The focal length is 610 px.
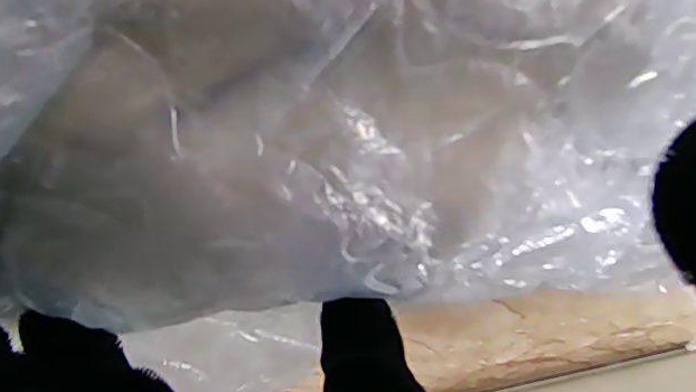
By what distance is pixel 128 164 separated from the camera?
3.99 inches

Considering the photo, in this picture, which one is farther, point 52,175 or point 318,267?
point 318,267

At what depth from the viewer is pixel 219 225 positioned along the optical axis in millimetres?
116

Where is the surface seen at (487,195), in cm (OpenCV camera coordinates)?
(2.7, -0.1, 13.4)

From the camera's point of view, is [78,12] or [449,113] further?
[449,113]

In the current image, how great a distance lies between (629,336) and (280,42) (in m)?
0.272

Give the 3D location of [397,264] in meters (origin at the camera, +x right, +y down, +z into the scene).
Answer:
(0.010, 0.014, 0.139)

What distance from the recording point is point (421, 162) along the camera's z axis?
12.4 centimetres

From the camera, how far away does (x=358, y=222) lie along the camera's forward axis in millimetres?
127

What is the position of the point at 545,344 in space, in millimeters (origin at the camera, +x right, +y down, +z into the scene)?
(82, 63, 295)

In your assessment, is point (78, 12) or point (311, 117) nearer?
point (78, 12)

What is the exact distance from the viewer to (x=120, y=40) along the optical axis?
86 mm

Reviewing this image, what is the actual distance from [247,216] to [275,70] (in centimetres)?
3.2

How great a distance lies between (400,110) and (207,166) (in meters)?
0.037

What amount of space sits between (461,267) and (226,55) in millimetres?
79

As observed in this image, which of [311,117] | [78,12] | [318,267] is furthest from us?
[318,267]

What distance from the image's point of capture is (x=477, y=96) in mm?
118

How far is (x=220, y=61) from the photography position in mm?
94

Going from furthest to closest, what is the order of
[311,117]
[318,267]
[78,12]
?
[318,267], [311,117], [78,12]

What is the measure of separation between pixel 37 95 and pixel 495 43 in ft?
0.251

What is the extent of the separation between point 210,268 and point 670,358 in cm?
29.3

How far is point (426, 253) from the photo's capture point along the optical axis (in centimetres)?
14.0

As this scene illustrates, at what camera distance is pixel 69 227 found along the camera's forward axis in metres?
0.107
